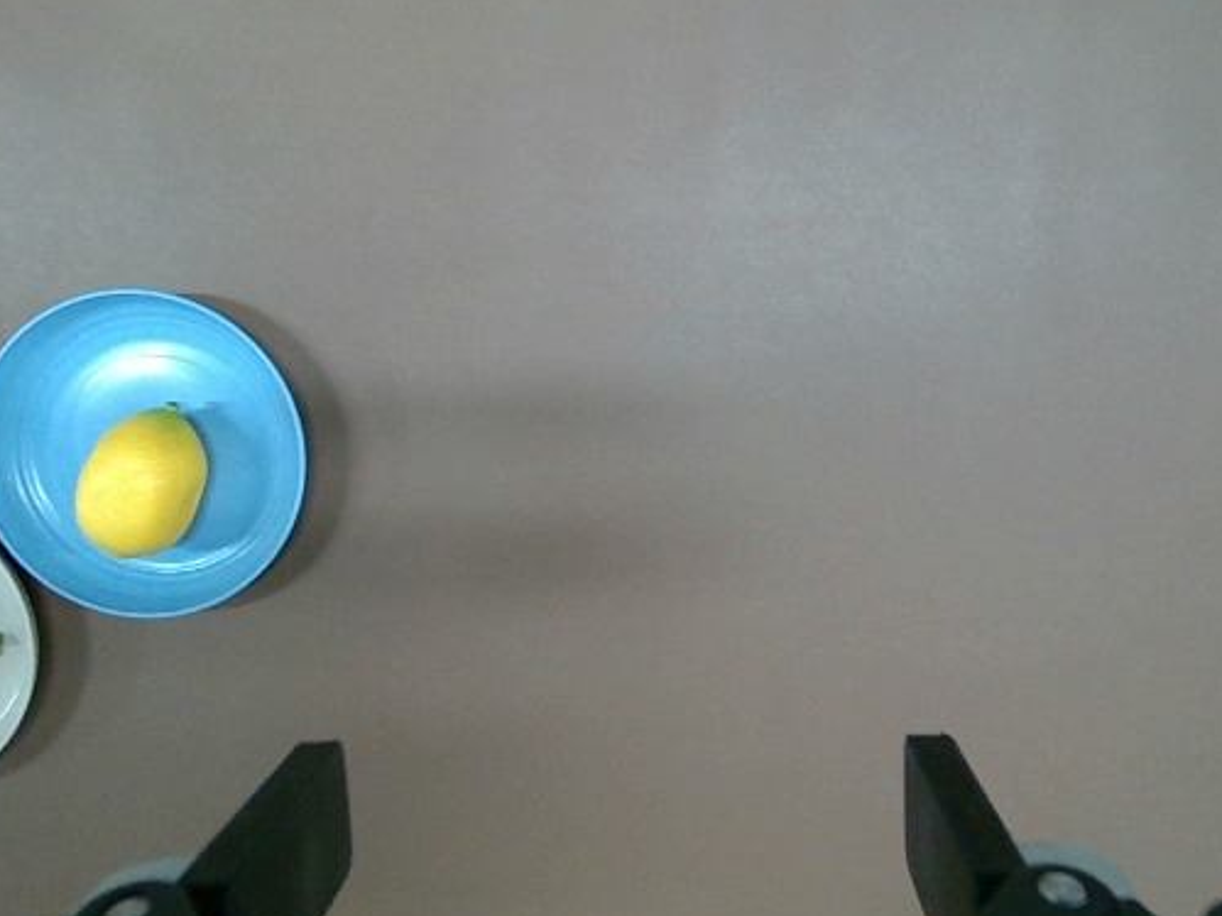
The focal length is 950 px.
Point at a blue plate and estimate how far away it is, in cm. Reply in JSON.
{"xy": [253, 427], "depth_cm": 56.7}
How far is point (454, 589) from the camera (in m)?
0.59
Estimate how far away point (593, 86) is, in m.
0.56
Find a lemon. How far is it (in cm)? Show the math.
Location: (143, 481)
Edge pixels: (110, 551), (179, 413)
Size in the image = √((179 − 110)² + (551 − 413)²) = 154 px
True size ≈ 8.4 cm
Depth = focal length × true size / size in the image = 950 × 8.4 / 154 = 51.8 cm
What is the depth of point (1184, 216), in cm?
56.5
